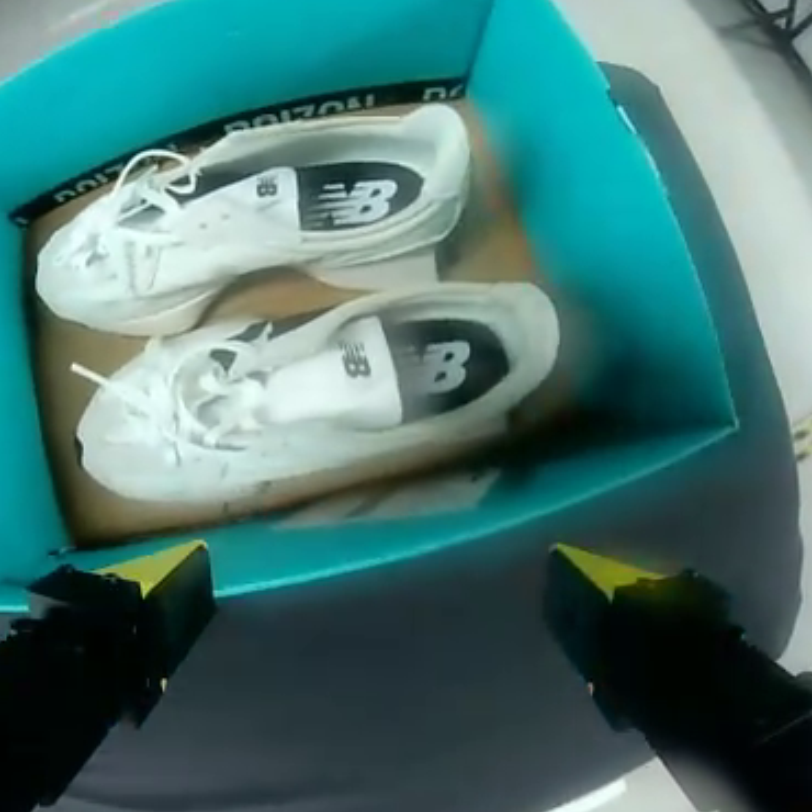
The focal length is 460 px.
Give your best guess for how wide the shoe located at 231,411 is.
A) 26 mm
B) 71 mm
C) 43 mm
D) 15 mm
B)
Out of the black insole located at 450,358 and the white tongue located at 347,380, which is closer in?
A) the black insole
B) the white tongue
B)
